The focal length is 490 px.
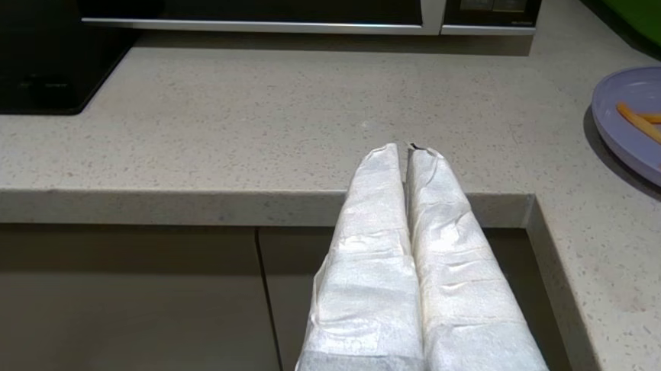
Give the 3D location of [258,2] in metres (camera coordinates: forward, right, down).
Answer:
(0.493, -0.071, -0.182)

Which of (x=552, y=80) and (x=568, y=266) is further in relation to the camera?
(x=552, y=80)

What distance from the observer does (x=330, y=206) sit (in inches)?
14.56

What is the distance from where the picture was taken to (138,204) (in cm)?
37.6

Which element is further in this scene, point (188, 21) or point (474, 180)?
point (188, 21)

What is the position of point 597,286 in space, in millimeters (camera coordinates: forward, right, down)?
(295, 165, 63)

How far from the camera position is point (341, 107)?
435mm

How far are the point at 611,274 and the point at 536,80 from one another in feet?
0.70

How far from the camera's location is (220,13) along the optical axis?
0.50 metres

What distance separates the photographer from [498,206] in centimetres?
36.3

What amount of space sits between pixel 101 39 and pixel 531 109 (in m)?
0.44

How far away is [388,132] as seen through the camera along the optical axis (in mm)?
408

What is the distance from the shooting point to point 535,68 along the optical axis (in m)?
0.46

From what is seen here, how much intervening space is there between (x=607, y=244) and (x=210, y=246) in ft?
0.99

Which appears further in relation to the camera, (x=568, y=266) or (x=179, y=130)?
(x=179, y=130)

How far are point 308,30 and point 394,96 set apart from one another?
0.421ft

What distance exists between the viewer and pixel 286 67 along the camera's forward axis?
48.6 cm

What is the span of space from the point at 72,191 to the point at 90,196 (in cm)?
1.4

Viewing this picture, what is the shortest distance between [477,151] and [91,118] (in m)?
0.33

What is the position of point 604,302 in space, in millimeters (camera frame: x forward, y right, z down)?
(286, 166, 71)

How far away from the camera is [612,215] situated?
0.33m
